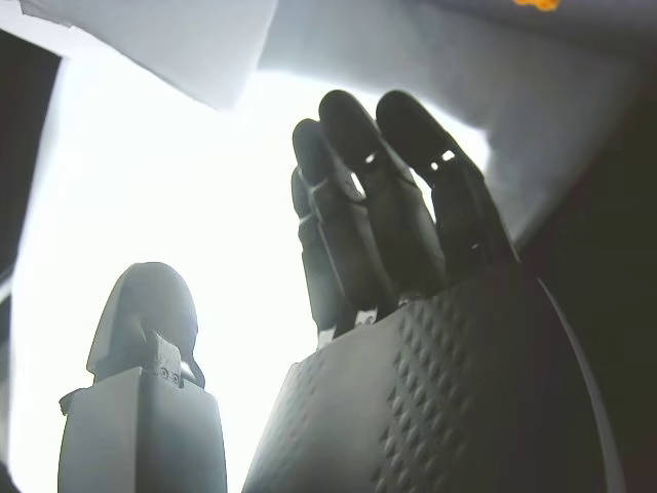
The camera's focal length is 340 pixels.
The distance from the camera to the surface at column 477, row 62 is 30 cm.
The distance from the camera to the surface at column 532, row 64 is 29 cm.
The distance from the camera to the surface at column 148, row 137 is 42 cm.
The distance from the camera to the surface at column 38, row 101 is 43 cm.
